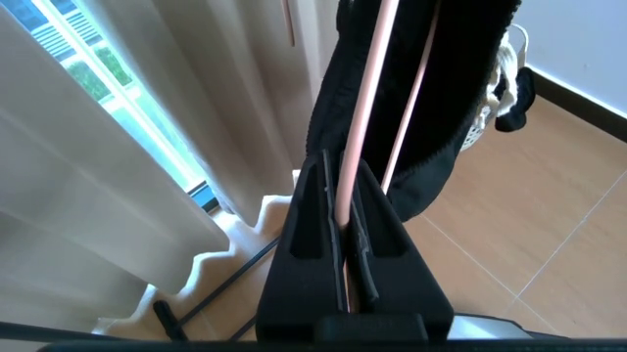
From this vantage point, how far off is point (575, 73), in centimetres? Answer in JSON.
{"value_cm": 125.9}

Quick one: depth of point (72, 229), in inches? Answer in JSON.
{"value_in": 28.6}

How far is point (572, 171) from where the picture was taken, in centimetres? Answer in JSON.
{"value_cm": 121.1}

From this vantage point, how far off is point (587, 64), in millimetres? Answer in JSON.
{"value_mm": 1210}

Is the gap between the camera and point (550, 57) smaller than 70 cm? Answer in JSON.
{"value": false}

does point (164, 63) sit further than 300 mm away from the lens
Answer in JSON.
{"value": true}

